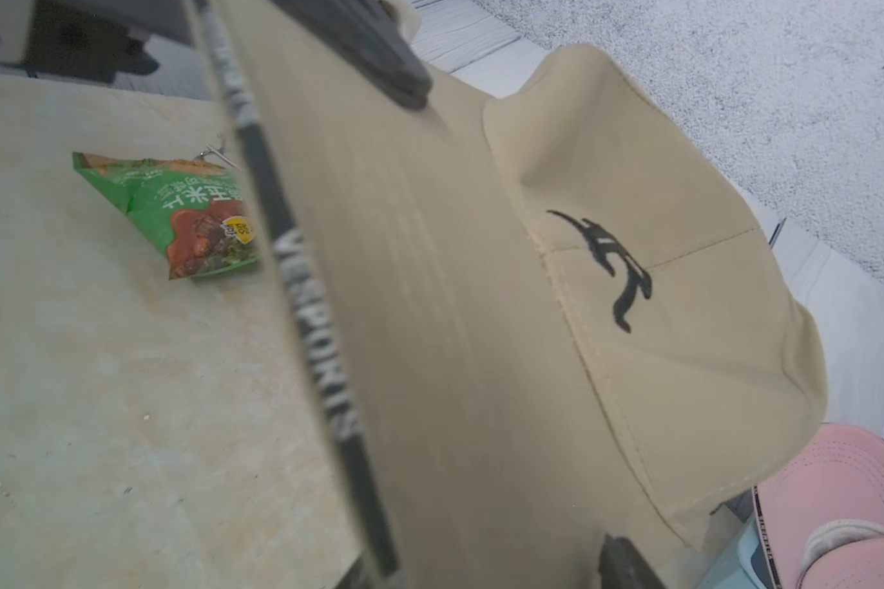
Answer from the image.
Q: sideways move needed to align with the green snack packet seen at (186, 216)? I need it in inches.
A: left by 9.5 in
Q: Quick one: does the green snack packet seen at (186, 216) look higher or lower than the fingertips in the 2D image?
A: higher
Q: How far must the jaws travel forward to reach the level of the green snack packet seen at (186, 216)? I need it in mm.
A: approximately 255 mm
